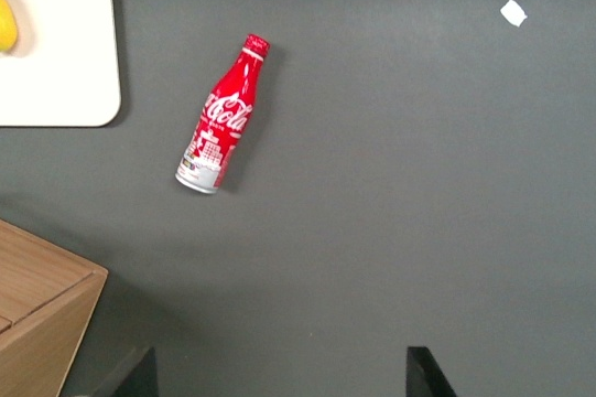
How far does the coke bottle extend at its longest, in cm? Leave out the unit. 18.7
Does the coke bottle fit in 10cm of space side to side? Yes.
Which one is more distant from the lens: the wooden two-drawer cabinet or the cream tray? cream tray
